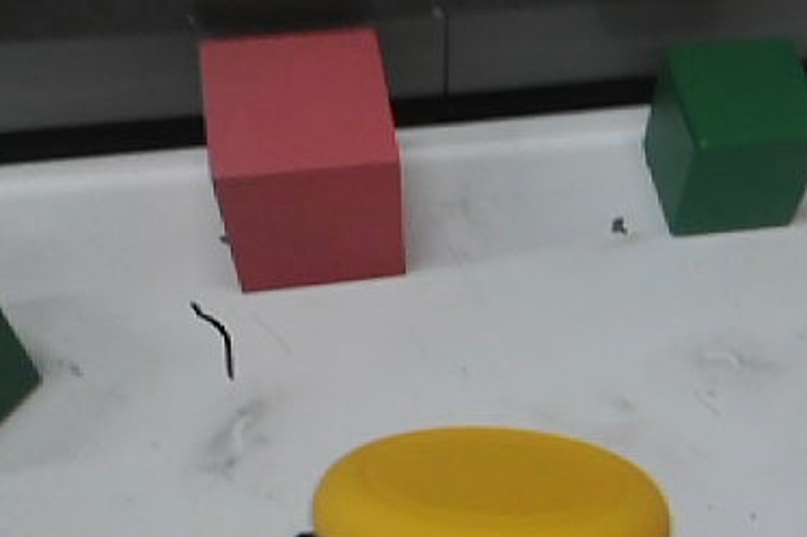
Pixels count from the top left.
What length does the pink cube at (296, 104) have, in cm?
Roughly 8.3 cm.

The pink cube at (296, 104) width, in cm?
Roughly 5.8 cm.

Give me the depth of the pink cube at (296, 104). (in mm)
Roughly 342 mm.

